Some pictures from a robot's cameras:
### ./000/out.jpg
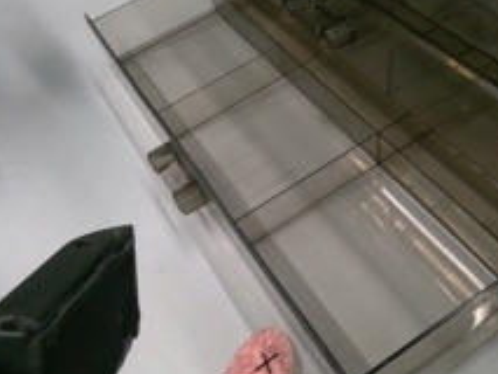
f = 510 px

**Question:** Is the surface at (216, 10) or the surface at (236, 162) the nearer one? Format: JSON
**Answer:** {"estimate": "surface at (236, 162)"}

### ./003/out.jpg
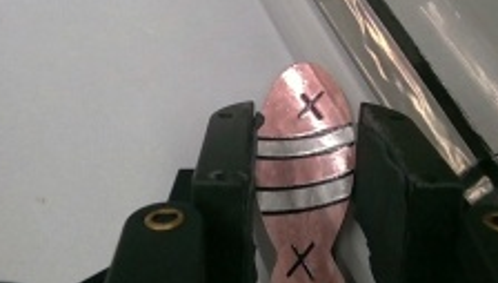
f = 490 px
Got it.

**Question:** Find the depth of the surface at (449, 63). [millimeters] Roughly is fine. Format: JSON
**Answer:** {"estimate_mm": 121}

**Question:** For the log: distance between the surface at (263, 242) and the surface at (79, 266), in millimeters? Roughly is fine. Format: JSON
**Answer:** {"estimate_mm": 43}

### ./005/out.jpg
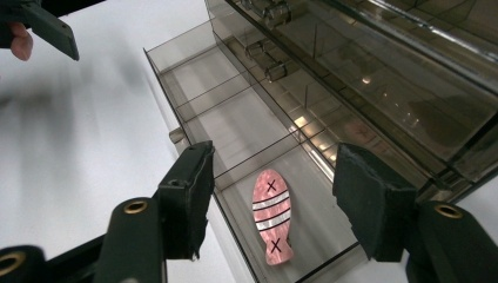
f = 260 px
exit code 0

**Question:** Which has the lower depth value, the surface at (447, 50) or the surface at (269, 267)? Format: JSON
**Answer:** {"estimate": "surface at (447, 50)"}

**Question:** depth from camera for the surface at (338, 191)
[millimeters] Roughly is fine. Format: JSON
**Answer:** {"estimate_mm": 92}

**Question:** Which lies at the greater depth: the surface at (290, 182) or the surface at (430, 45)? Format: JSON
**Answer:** {"estimate": "surface at (290, 182)"}

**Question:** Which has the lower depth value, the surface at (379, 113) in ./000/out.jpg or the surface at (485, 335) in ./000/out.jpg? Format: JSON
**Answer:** {"estimate": "surface at (485, 335) in ./000/out.jpg"}

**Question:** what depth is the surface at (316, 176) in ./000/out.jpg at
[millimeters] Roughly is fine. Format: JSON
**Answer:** {"estimate_mm": 206}

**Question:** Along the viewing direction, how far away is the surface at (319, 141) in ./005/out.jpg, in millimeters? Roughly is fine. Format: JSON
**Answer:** {"estimate_mm": 176}

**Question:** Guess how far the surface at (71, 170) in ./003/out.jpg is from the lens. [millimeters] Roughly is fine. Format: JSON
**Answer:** {"estimate_mm": 117}

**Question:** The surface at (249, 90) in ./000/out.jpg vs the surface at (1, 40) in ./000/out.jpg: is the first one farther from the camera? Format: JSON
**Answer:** {"estimate": false}

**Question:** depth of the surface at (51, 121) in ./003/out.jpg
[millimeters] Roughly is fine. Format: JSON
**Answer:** {"estimate_mm": 122}

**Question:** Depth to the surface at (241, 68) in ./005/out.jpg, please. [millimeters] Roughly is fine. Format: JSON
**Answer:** {"estimate_mm": 223}

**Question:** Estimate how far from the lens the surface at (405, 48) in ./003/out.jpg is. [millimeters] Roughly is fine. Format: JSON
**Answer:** {"estimate_mm": 91}

